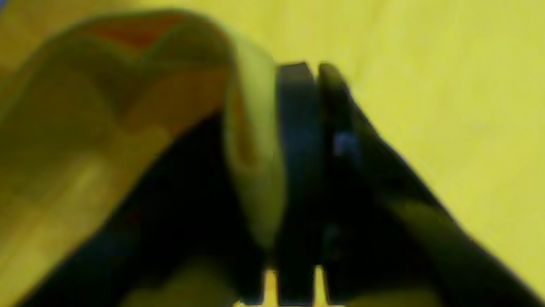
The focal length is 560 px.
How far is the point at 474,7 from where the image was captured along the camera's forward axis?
8.08 inches

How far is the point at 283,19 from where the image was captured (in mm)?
170

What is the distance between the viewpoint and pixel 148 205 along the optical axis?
78 mm

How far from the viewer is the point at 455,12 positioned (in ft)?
0.659

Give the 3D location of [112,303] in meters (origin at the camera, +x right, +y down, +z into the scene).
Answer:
(-0.017, 0.016, 0.062)

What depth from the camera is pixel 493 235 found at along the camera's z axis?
209 mm

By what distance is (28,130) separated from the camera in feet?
0.438

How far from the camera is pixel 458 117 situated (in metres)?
0.202

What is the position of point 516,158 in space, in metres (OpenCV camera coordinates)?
(0.094, 0.002, 0.215)

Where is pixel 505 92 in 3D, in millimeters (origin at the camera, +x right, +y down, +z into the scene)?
(89, -24, 213)

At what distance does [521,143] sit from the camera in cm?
21.6

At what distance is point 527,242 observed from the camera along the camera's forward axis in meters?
0.217
